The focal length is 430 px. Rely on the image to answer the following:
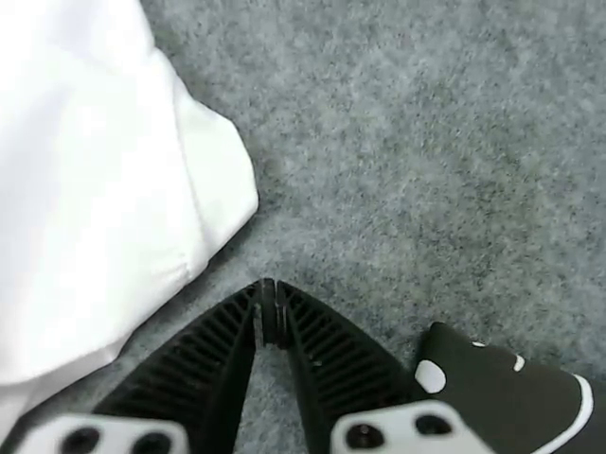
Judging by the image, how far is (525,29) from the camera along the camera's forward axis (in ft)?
0.55

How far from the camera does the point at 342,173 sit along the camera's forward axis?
16.0 cm

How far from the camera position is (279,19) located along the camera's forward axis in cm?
15.5

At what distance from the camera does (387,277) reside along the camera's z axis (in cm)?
16.3

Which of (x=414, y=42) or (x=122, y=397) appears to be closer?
(x=122, y=397)

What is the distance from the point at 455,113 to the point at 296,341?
4.43 inches

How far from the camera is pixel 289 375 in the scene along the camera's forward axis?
6.21 inches

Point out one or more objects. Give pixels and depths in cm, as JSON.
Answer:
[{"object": "white cloth", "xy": [96, 189], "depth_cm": 13.5}]

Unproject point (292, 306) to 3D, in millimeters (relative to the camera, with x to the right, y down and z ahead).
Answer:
(0, 23, 120)

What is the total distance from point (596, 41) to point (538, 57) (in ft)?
0.08

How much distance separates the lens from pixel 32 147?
5.23 inches

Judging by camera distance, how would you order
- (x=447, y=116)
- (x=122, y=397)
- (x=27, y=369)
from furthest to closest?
(x=447, y=116) > (x=27, y=369) > (x=122, y=397)

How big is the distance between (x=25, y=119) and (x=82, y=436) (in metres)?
0.10

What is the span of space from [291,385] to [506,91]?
0.458 ft

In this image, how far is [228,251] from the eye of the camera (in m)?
0.15

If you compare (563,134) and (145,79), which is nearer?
(145,79)

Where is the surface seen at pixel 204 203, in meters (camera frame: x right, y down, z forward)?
(-0.027, -0.006, 0.135)

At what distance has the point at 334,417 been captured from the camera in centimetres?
7.9
